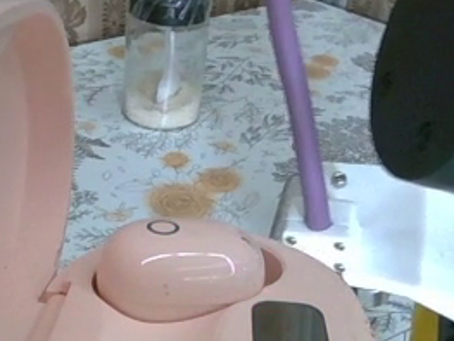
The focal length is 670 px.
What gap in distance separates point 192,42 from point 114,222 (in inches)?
6.35

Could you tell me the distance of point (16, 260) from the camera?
8.7cm

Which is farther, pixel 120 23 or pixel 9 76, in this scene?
pixel 120 23

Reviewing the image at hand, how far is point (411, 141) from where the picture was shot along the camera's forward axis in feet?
0.49

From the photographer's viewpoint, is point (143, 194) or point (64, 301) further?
point (143, 194)

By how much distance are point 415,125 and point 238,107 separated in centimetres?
43.7

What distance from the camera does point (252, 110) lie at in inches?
22.95

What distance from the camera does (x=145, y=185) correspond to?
18.05 inches

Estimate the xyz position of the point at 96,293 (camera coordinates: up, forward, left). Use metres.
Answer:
(-0.015, 0.083, 0.016)

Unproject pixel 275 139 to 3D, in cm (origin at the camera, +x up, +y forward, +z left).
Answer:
(2.5, 54.2, -3.8)

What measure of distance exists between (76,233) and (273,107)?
248mm

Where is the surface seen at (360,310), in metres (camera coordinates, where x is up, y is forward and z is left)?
(-0.017, 0.082, -0.016)

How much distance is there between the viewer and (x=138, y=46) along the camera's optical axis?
1.643 feet

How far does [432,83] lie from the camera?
14.6 centimetres

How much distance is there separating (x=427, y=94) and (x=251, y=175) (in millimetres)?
342

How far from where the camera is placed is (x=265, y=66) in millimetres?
677

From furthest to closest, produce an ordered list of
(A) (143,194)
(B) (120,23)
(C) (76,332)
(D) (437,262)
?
(B) (120,23) → (A) (143,194) → (D) (437,262) → (C) (76,332)

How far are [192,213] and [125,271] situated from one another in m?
0.35

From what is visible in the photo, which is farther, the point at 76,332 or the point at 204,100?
the point at 204,100

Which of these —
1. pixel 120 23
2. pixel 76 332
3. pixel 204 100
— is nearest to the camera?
pixel 76 332

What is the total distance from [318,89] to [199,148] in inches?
6.92

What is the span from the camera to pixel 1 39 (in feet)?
0.24

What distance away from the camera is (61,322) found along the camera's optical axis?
0.08 meters
